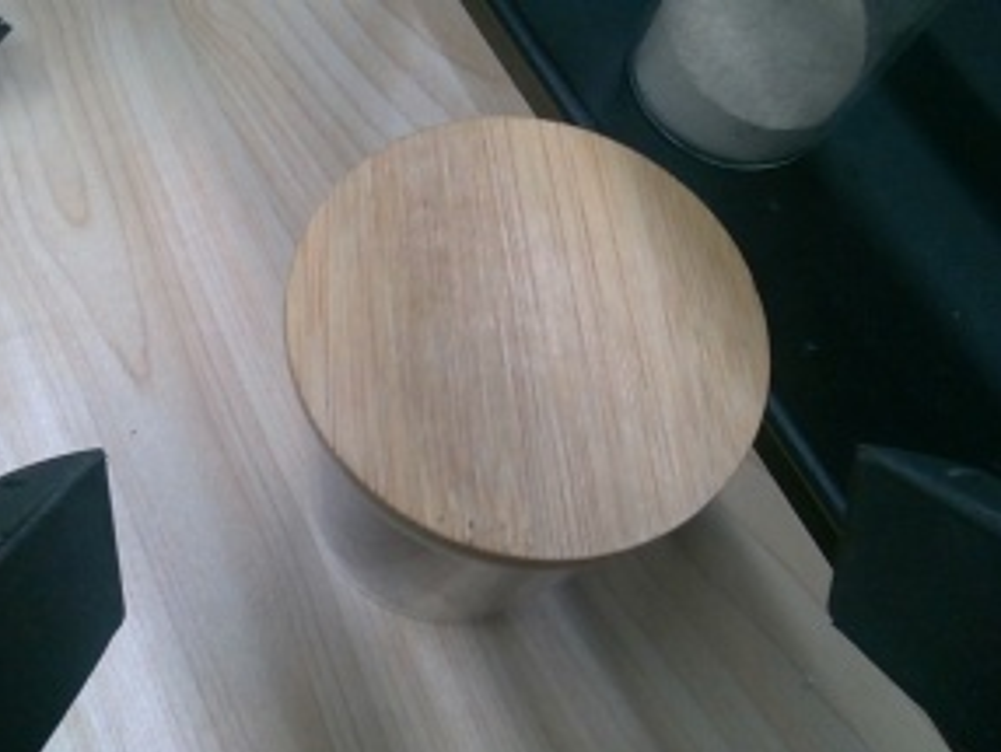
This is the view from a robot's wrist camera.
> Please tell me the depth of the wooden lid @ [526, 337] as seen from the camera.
Somewhere near 10.3 centimetres.
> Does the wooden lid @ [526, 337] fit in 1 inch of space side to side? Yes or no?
No
